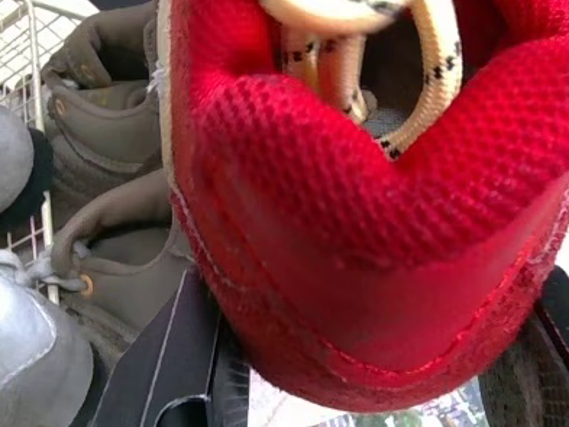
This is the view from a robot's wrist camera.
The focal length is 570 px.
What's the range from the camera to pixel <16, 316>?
Around 16.1 cm.
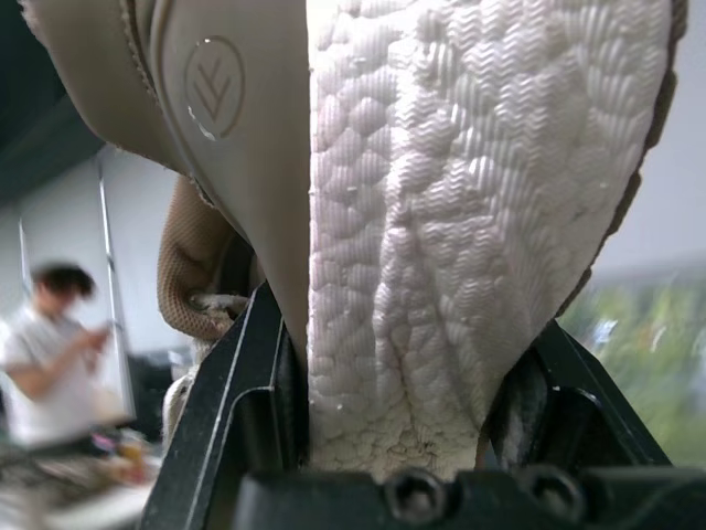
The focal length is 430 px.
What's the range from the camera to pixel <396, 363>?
Around 6.2 cm.
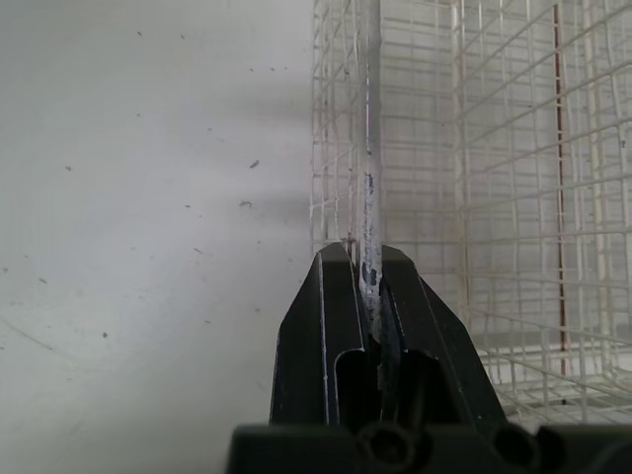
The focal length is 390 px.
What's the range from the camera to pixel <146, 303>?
Around 14.9 cm.
